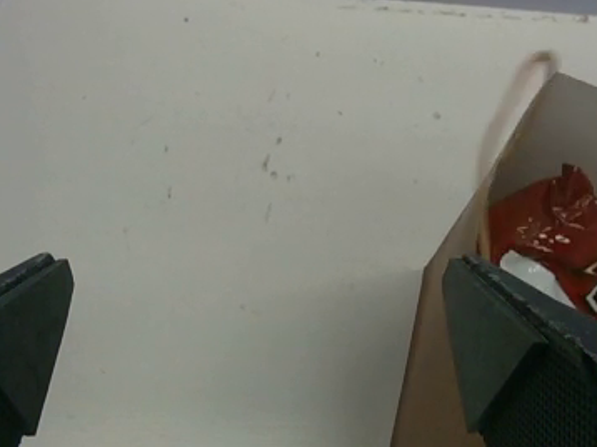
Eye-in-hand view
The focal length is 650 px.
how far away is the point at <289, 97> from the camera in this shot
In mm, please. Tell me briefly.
The estimated depth of the point at <289, 97> from the camera is 650 millimeters.
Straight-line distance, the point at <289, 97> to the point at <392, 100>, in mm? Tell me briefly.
distance from the point at <289, 97> to the point at <392, 100> is roughly 106 millimeters
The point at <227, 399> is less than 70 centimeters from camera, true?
yes
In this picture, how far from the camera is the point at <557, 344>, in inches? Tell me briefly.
The point at <557, 344> lies at roughly 3.9 inches from the camera.
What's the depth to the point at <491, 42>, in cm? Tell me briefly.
The point at <491, 42> has a depth from the camera of 70.8 centimeters.
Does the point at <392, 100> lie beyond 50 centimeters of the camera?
yes
